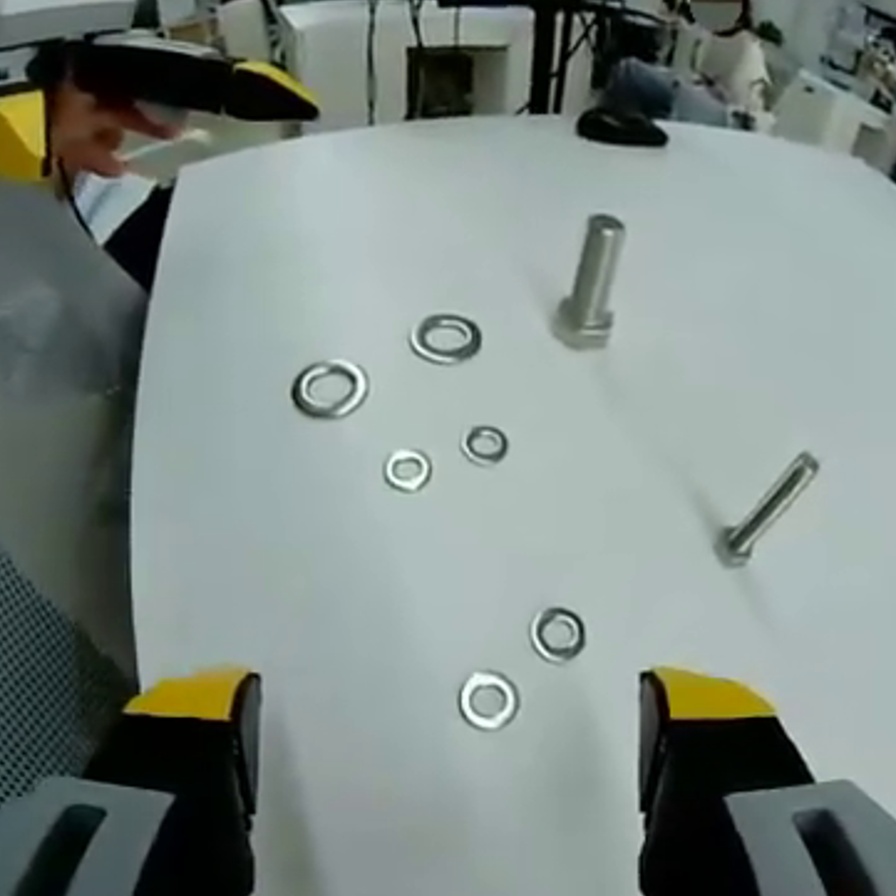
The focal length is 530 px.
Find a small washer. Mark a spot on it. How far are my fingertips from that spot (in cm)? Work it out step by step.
Where the fingertips would meet: pixel (429, 684), depth ≈ 12.5 cm
Small washer: pixel (445, 353), depth ≈ 25.0 cm
Ahead = object depth − fingertip depth = 25.0 − 12.5 = 12.5 cm
Right of the fingertips ≈ 1.1 cm
Down from the fingertips ≈ -10.6 cm
Distance = √(ahead² + right² + down²) = √(12.5² + 1.1² + (-10.6)²) = 16.4 cm
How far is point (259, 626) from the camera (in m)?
0.168
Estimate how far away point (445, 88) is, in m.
1.670
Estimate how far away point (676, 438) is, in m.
0.218
